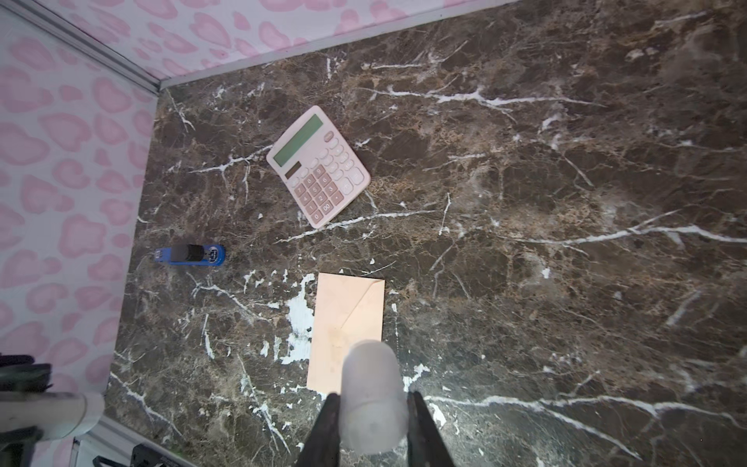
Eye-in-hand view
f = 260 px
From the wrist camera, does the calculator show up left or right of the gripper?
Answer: left
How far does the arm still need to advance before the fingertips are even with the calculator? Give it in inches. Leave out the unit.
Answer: 14.3
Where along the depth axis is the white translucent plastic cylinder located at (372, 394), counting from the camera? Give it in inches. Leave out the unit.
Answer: 3.4
